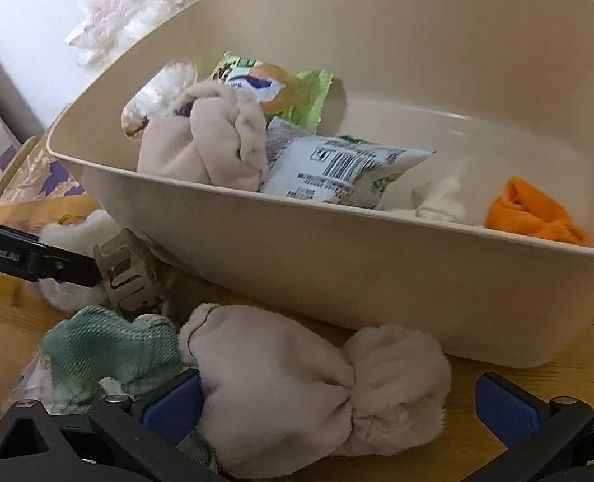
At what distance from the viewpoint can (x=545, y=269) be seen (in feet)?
0.29

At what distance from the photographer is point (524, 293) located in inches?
4.07

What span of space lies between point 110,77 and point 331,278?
189 mm

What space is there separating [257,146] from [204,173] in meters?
0.03

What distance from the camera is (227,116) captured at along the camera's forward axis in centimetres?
18.6

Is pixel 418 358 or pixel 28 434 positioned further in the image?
pixel 418 358

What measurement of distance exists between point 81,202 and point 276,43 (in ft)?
0.74

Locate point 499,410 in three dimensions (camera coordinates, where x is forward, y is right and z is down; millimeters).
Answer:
(97, 55, 47)

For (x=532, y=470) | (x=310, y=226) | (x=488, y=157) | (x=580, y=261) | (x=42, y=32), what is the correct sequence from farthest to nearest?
1. (x=42, y=32)
2. (x=488, y=157)
3. (x=310, y=226)
4. (x=580, y=261)
5. (x=532, y=470)

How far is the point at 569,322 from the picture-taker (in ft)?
0.37

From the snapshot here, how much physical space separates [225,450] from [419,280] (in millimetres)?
87

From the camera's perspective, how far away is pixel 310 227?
0.12 meters

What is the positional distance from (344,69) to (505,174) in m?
0.14

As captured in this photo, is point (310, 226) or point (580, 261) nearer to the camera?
point (580, 261)

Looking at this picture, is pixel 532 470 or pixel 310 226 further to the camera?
pixel 310 226

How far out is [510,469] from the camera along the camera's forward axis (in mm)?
55

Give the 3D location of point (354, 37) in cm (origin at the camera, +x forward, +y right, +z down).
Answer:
(26.2, 3.5, -14.2)

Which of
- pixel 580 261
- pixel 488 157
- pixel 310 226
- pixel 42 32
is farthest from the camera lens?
pixel 42 32

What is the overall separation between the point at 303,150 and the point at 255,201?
9.0cm

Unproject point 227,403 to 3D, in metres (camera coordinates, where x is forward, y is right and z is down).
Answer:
(0.130, -0.025, 0.054)

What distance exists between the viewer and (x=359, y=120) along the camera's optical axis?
28.6cm

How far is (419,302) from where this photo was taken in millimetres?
134

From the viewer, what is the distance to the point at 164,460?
65 mm
